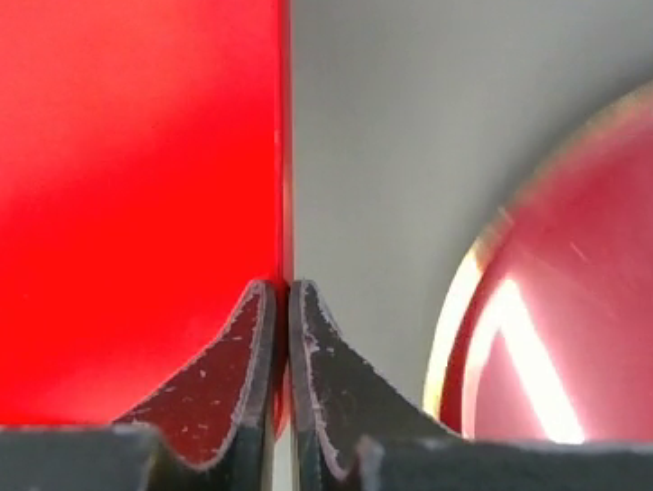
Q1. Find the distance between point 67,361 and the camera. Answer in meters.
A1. 0.178m

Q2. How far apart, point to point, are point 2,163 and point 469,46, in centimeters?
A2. 18.7cm

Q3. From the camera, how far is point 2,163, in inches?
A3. 7.3in

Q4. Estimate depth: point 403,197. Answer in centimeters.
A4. 30.7cm

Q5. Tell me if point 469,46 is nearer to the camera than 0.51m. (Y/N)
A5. Y

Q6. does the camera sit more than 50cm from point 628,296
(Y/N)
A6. N

